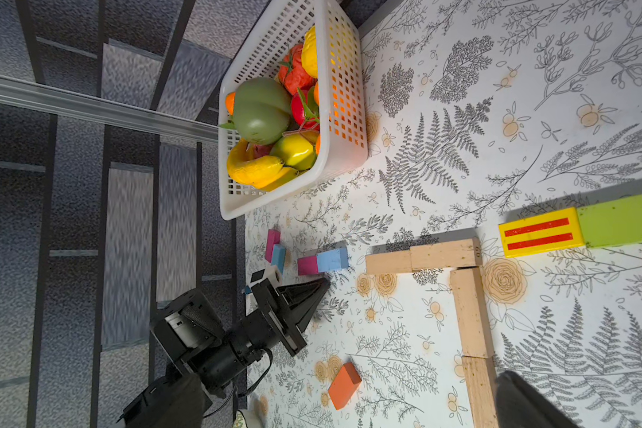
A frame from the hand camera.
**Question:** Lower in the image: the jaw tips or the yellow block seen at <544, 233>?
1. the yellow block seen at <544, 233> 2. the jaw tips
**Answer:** 2.

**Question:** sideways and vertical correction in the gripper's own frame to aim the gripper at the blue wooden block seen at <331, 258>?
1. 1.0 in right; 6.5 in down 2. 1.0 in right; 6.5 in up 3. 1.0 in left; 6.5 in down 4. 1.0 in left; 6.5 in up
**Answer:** 3.

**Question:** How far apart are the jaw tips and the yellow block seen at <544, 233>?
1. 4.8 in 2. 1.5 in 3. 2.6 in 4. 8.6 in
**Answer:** 4.

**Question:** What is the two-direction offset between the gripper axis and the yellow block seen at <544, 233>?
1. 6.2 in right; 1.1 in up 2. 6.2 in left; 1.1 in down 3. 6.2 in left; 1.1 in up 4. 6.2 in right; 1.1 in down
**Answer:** 4.

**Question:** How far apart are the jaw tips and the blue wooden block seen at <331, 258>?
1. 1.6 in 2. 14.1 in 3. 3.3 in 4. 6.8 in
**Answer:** 2.

